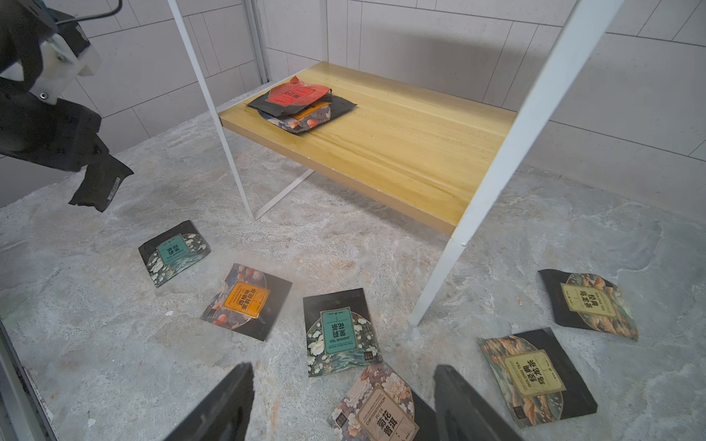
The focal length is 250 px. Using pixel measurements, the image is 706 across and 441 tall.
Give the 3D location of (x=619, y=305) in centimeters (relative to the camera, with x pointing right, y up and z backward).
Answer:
(34.7, -8.3, -30.8)

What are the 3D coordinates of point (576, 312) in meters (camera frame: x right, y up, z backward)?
(0.288, -0.090, -0.303)

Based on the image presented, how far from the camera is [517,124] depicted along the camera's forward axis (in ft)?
0.389

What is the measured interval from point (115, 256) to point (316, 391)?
14.18 inches

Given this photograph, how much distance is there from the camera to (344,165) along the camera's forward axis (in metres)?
0.223

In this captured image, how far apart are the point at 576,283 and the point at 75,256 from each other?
0.719 metres

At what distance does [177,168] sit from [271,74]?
457mm

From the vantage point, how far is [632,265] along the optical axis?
346 millimetres

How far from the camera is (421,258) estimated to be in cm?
35.8

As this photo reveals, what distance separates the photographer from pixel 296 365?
27.7cm

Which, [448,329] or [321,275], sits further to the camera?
[321,275]

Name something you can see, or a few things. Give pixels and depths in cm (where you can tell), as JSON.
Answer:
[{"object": "dark tea bag", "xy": [101, 187]}, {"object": "pale floral sachet", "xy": [381, 405], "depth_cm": 25.0}]

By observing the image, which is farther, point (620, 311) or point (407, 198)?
point (620, 311)

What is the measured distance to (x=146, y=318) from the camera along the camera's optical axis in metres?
0.314

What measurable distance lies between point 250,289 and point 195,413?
0.280m

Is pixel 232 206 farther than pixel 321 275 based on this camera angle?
Yes

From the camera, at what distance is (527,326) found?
29.6 centimetres

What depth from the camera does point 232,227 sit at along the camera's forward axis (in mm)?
406
